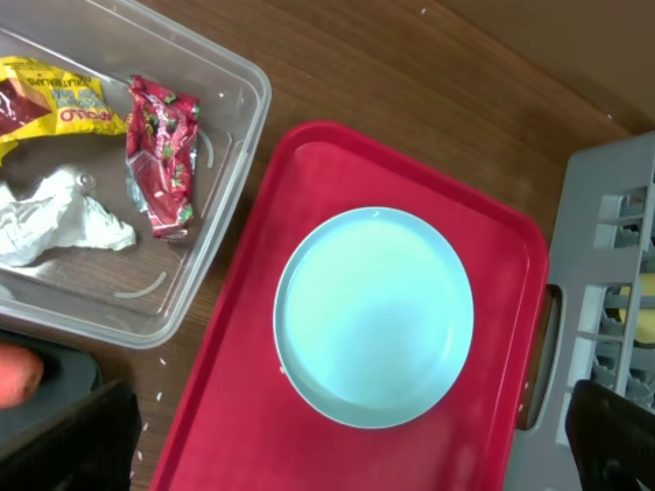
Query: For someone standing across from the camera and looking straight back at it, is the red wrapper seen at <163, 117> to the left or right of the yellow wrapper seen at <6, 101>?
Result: Left.
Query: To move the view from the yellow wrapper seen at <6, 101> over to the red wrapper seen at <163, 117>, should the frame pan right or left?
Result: Right.
